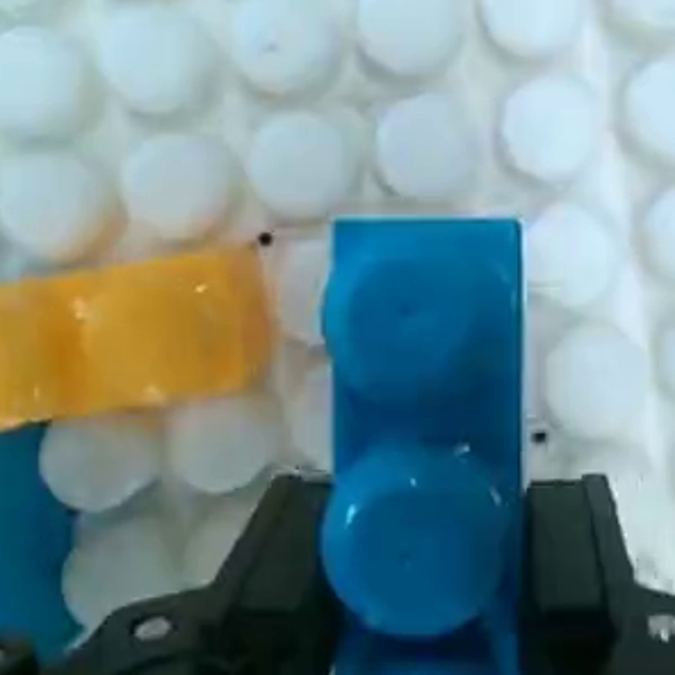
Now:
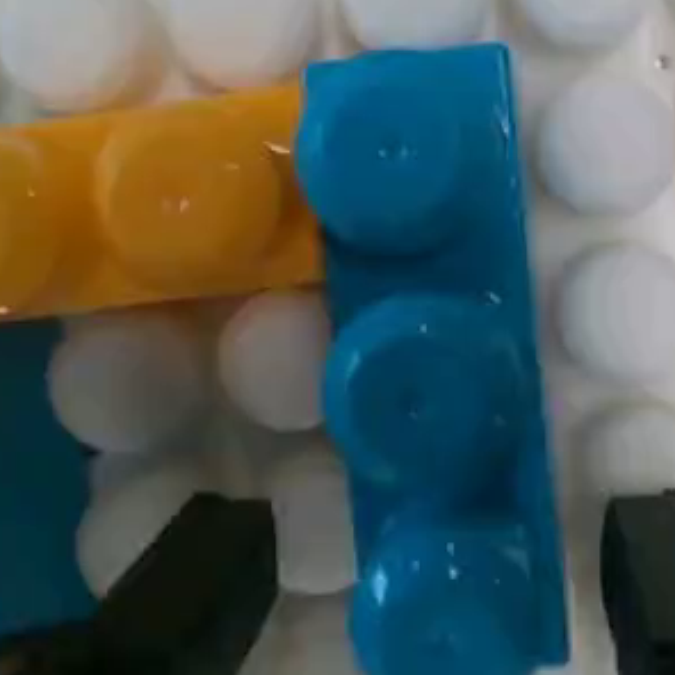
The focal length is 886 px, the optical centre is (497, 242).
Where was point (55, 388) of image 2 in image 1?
[46, 466]
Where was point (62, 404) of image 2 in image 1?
[51, 478]
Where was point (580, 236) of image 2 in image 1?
hidden
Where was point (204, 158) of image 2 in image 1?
[138, 310]
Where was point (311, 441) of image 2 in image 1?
[236, 499]
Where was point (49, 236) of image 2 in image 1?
[35, 363]
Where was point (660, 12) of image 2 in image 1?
[490, 169]
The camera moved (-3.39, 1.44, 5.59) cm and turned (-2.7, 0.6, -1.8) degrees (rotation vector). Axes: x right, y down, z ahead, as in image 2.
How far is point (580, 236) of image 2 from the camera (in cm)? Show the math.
In image 1: hidden, so can't triangulate
Depth ≈ 16.7 cm
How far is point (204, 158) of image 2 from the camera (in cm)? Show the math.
In image 1: (138, 310)
Lens distortion: small
Corrected for the turn = (138, 310) rotated by (2.7, -0.6, 1.8) degrees = (127, 257)
Parallax in y = 257 − 158 = 99 px
Pixels from centre = 257 − 242 = 15 px
Depth = (focal length × move down − pixels from centre × move ahead) / parallax = (886 × 1.44 − 15 × 5.59) / 99 = (1275.84 − 83.85) / 99 = 1191.99 / 99 = 12.0 cm
